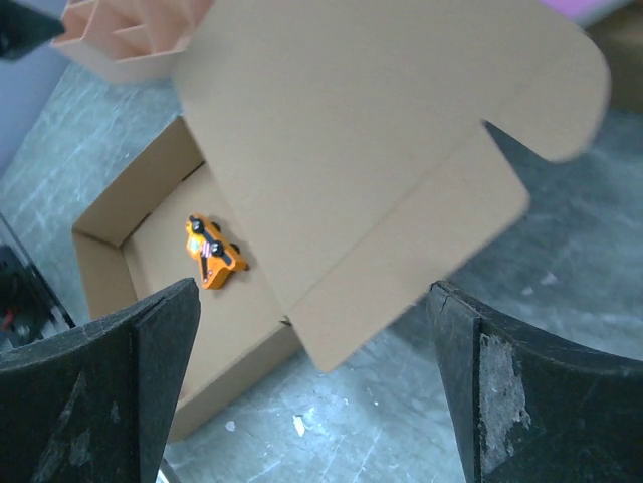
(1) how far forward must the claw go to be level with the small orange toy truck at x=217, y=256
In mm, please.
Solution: 146
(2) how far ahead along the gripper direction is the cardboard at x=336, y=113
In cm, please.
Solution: 16.3
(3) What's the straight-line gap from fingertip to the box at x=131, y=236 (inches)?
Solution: 16.2
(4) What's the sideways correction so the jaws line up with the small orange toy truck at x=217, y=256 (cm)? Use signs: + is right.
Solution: -10.4
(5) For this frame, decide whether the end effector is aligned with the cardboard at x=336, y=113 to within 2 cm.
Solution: nope
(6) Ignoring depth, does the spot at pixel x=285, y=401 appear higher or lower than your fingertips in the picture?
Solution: lower
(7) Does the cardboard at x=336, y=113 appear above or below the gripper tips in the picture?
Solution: above
